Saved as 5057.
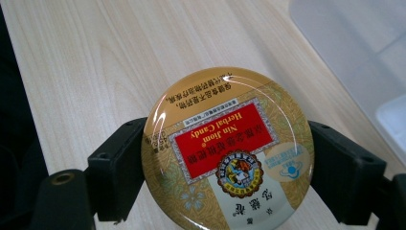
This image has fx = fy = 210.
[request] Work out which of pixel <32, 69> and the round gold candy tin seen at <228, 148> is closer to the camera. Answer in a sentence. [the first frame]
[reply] Between pixel <32, 69> and the round gold candy tin seen at <228, 148>, the one that comes first in depth is the round gold candy tin seen at <228, 148>.
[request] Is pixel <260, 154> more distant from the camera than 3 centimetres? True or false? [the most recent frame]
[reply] True
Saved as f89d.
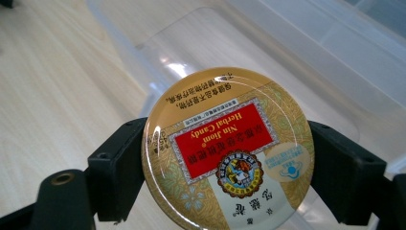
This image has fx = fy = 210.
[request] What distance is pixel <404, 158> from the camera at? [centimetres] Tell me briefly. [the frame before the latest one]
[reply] Pixel <404, 158> has a depth from the camera of 15.0 centimetres.
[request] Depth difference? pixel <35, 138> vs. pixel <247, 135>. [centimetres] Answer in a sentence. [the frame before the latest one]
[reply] Taking pixel <247, 135> as the reference, pixel <35, 138> is farther away by 13.7 centimetres.
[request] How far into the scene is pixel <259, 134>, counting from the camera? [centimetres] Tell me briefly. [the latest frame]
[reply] The depth at pixel <259, 134> is 8.0 centimetres.
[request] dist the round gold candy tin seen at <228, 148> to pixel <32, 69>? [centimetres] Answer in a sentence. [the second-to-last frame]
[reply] The round gold candy tin seen at <228, 148> and pixel <32, 69> sit about 18.6 centimetres from each other.
